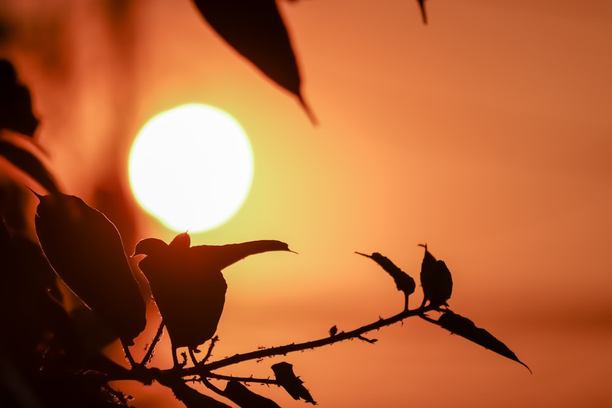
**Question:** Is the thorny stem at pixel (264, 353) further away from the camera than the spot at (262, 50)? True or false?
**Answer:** true

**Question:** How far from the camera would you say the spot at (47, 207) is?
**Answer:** about 40.0 cm

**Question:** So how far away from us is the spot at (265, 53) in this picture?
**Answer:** about 28.7 cm

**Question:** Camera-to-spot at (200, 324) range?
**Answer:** about 42.3 cm

